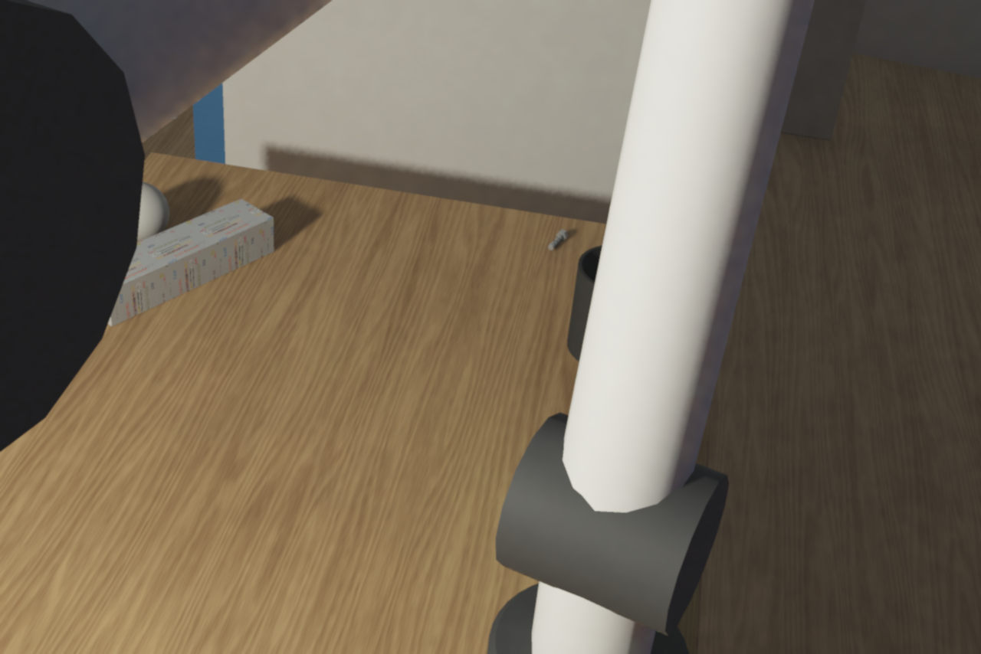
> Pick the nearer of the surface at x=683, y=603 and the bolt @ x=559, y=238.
The surface at x=683, y=603
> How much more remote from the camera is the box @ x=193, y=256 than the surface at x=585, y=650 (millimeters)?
382 millimeters
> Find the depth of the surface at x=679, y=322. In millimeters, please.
695 millimeters
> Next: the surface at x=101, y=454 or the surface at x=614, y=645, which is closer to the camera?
The surface at x=614, y=645
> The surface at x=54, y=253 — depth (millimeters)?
282 millimeters
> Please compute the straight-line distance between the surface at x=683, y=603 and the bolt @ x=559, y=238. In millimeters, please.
588 millimeters
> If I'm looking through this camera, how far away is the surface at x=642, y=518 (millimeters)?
749 millimeters
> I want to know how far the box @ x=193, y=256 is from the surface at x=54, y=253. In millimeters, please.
931 millimeters
